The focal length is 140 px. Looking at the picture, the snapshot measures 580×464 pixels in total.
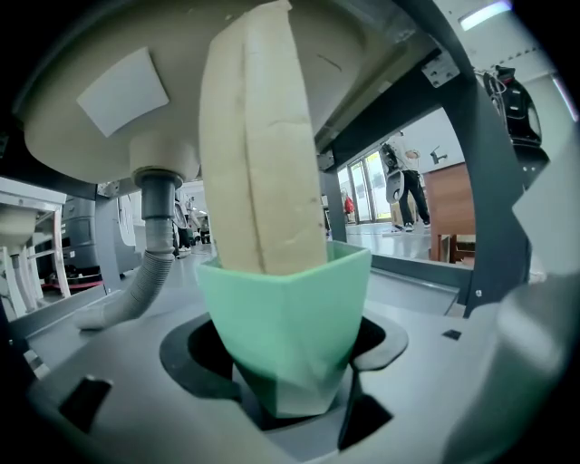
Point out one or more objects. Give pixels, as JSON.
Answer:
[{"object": "green cup", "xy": [285, 326]}]

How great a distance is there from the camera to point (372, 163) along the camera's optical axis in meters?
3.921

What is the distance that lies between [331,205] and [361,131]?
0.726ft

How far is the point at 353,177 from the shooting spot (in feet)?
15.846

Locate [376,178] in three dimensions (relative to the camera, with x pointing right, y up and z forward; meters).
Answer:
(2.860, 1.766, 3.893)

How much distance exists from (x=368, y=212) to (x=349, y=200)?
0.850 metres

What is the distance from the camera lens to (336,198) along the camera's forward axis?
403mm

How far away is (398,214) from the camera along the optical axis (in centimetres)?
248.6

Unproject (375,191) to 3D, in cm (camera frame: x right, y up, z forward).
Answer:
(286.8, 133.6, 403.1)

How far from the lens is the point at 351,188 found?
5.019 m

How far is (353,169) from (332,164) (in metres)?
5.445

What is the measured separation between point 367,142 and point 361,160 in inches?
209.80

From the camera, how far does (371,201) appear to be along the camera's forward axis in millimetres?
4267

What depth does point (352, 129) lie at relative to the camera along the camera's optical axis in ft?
0.834

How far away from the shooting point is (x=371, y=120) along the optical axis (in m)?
0.201
